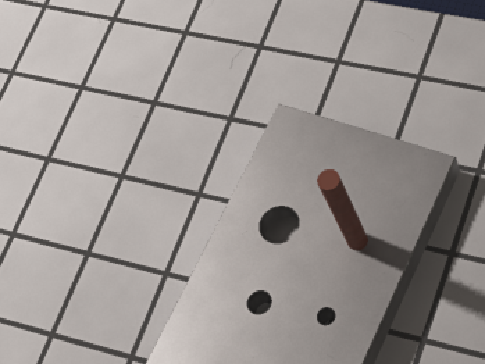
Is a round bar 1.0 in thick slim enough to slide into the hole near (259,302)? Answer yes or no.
no
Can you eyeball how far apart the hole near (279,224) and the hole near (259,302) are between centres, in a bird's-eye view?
1.6 in
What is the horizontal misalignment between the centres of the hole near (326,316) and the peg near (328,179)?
1.5 in
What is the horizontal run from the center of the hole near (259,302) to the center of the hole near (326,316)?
1.3 in
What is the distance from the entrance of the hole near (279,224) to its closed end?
0.5 in
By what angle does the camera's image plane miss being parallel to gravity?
58°
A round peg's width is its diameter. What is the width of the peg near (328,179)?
0.4 in
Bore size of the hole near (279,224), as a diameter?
0.8 in
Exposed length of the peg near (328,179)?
2.5 in
